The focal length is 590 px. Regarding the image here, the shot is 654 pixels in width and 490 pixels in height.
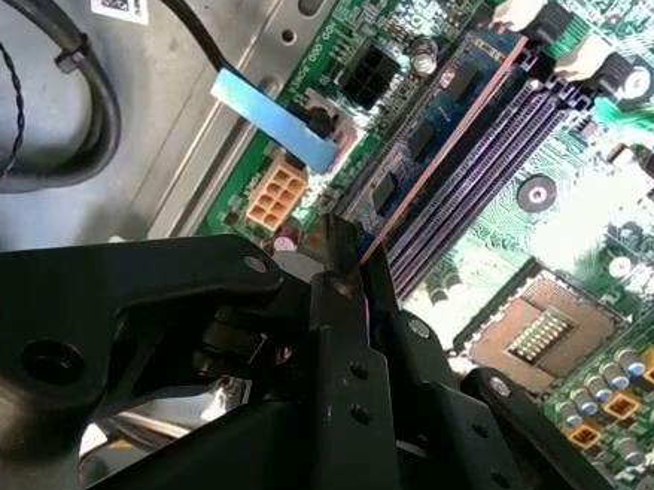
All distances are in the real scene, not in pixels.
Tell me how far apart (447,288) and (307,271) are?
0.078 meters

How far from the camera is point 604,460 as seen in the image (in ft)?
0.777

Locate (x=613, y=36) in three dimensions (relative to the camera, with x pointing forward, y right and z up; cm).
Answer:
(15.9, 7.6, 5.6)

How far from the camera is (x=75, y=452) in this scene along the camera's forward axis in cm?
6.8

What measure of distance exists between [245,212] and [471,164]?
0.224 feet

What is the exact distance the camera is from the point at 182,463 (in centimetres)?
6.8

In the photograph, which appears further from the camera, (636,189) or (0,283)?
(636,189)

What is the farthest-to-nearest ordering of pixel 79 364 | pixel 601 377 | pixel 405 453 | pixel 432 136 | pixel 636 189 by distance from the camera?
pixel 601 377
pixel 636 189
pixel 432 136
pixel 405 453
pixel 79 364

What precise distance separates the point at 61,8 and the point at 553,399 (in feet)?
0.683

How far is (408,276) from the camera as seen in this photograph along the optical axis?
0.186 metres

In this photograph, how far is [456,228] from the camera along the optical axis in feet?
0.588

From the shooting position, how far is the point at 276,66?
17.1cm

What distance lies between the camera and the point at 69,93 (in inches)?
6.99

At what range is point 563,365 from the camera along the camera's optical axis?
0.685 feet

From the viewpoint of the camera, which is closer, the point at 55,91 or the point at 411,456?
the point at 411,456

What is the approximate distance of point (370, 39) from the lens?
0.520 ft

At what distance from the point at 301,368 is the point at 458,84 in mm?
91

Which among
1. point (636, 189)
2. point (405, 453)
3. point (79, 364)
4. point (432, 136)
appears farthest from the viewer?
point (636, 189)

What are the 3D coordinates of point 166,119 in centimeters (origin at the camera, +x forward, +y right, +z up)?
(18.2, -4.9, 3.8)

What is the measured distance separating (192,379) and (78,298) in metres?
0.032

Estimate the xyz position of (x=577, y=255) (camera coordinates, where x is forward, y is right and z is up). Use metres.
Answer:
(0.191, 0.081, -0.003)

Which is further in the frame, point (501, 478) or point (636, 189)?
point (636, 189)
